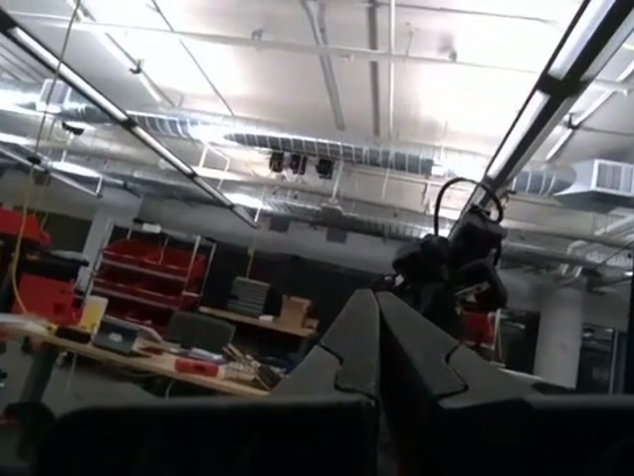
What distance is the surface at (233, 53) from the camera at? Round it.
3.1 metres
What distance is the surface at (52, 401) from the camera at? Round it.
2.7 metres
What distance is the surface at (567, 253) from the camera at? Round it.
4.1 metres
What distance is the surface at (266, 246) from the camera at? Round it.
4.7 metres
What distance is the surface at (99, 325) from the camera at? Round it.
2.3 metres
